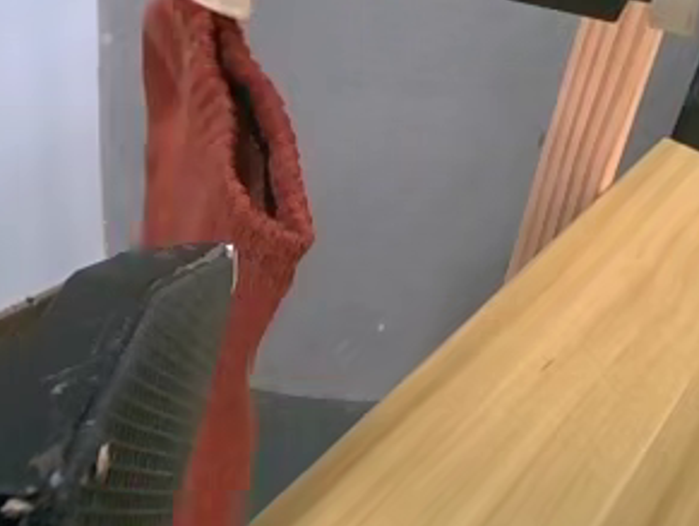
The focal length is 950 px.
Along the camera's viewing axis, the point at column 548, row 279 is 49 centimetres out.
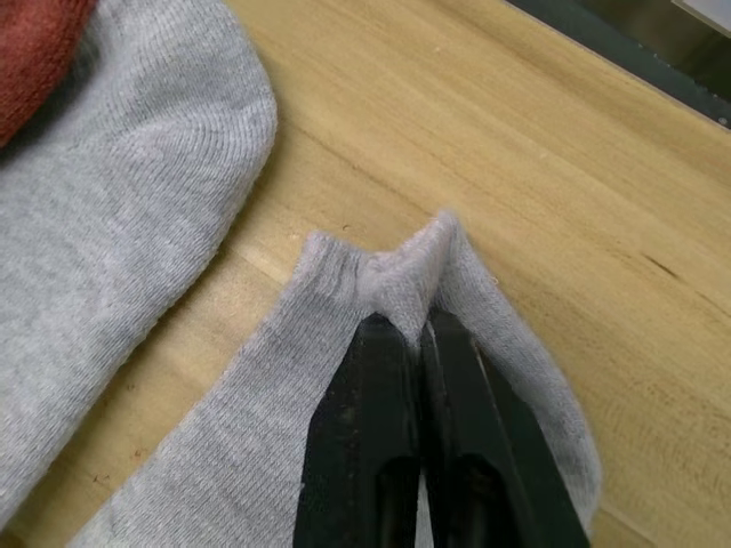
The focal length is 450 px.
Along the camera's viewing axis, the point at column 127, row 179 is 10 centimetres out.
